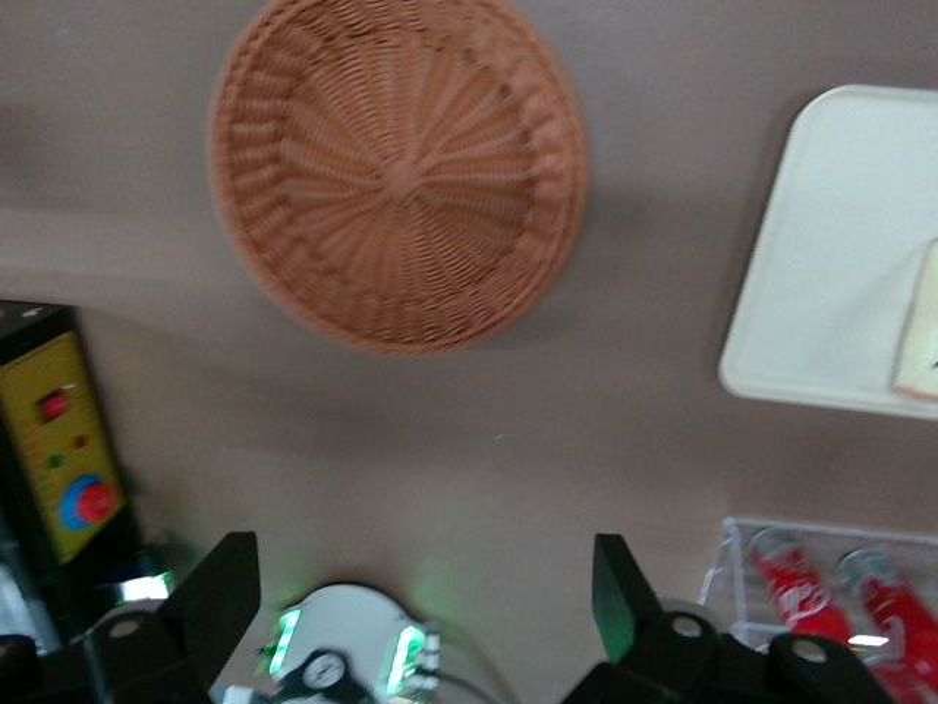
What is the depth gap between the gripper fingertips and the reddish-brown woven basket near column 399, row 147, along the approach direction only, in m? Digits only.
0.340
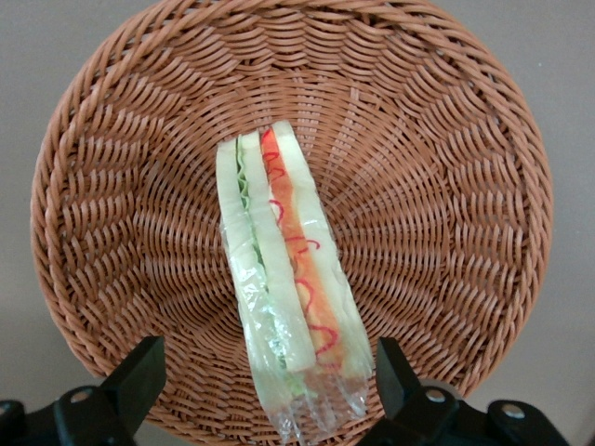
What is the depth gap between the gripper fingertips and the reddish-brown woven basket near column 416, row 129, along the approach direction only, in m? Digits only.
0.084
